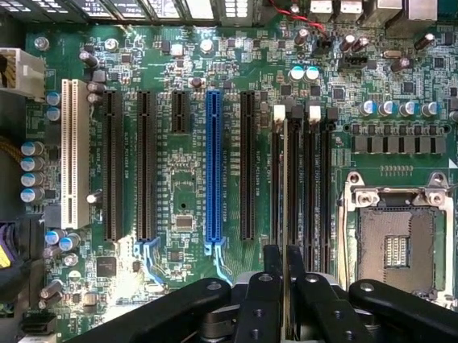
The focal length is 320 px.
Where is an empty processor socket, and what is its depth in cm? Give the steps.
Position in the image: (400, 244)
Edge pixels: (353, 233), (453, 233)
Apparent size = 453 - 353 = 100 px
Real size ≈ 6.7 cm
Depth = focal length * real size / apparent size = 320 * 6.7 / 100 = 21.4 cm
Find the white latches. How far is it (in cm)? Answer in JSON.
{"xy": [314, 112], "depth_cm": 18.3}
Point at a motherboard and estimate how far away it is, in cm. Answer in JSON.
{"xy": [161, 66], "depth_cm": 19.7}
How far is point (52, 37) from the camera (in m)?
0.19
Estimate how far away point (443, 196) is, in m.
0.20
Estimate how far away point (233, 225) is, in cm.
19.9
